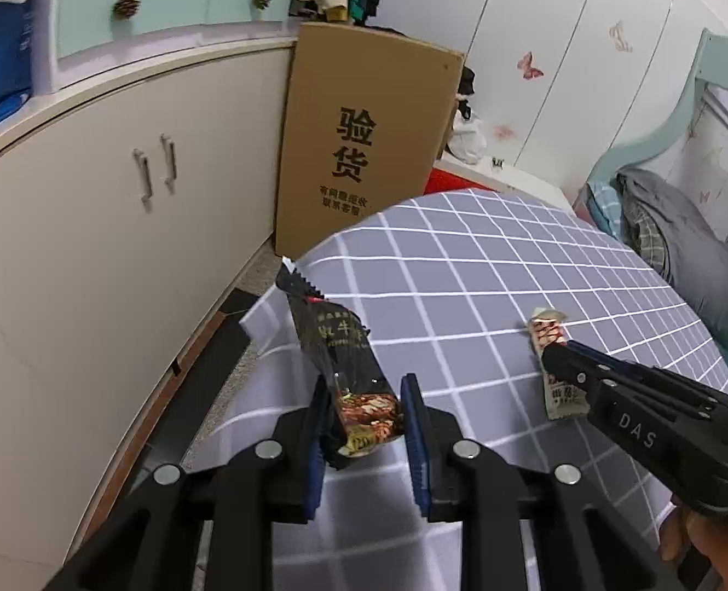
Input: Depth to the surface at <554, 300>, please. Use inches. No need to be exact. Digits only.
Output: 10
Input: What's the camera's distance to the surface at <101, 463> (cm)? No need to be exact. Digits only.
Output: 52
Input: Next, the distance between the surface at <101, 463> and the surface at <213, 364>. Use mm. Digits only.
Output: 449
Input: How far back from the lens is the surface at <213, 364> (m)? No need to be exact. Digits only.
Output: 0.90
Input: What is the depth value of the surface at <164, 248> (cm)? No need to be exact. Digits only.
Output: 62
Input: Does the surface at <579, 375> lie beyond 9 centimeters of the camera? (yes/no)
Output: Yes.
